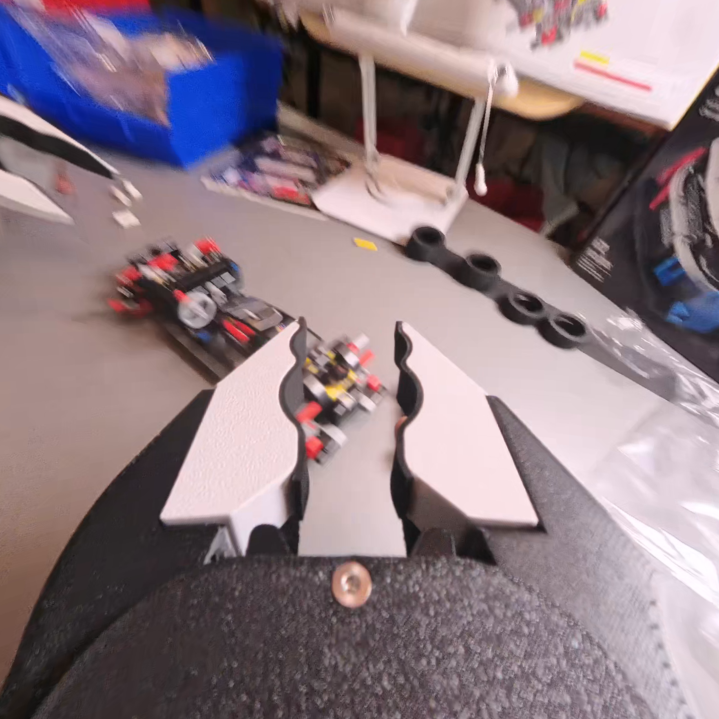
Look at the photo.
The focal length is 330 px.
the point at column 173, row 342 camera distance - 25.8 cm
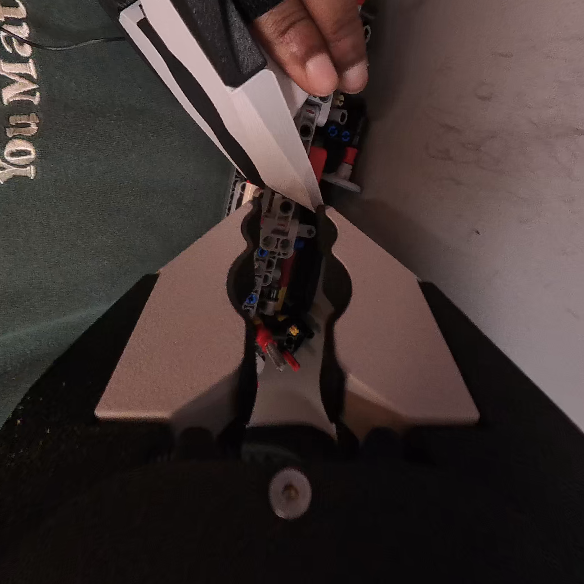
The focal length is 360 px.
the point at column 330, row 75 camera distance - 11.4 cm
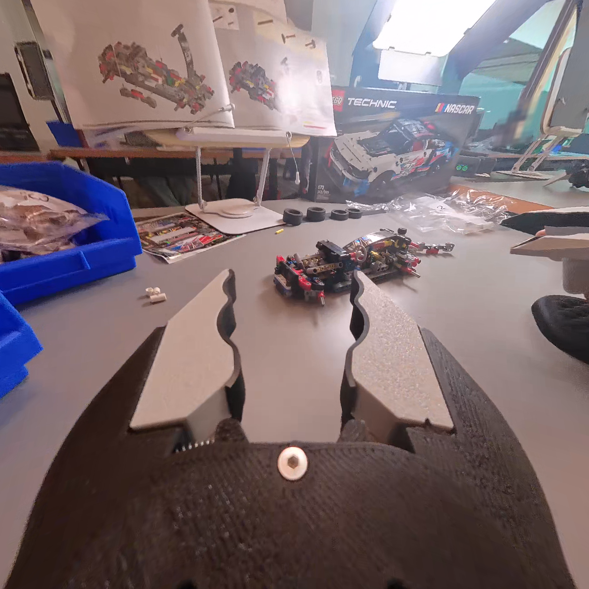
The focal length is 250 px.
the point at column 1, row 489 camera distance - 14.5 cm
